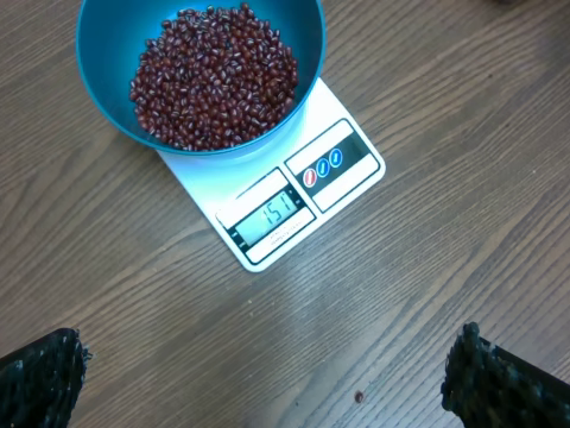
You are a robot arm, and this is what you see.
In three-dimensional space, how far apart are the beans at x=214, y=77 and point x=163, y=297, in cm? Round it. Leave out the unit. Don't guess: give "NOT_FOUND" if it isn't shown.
19
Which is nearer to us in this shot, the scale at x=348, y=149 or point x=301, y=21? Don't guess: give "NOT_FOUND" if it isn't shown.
point x=301, y=21
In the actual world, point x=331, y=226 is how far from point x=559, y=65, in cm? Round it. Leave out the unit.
28
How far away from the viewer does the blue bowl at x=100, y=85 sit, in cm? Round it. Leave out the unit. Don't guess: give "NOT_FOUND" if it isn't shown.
26
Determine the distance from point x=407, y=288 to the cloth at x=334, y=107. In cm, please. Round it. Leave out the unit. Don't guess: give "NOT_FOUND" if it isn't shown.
NOT_FOUND
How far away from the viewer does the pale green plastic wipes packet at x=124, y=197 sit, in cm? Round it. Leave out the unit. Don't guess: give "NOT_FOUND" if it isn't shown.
NOT_FOUND
